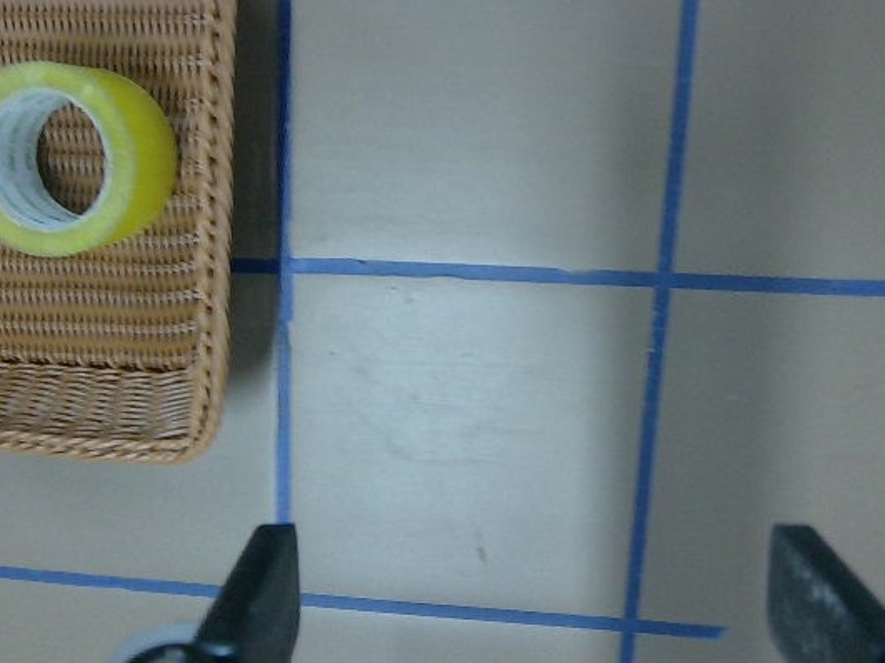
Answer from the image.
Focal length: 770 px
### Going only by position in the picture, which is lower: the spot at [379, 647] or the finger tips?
the spot at [379, 647]

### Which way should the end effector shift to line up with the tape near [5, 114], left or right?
left

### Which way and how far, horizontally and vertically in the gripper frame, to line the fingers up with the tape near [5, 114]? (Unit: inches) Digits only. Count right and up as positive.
[-11.0, 4.4]

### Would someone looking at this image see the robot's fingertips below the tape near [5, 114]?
yes

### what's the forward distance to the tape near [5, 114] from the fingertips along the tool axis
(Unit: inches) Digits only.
11.7

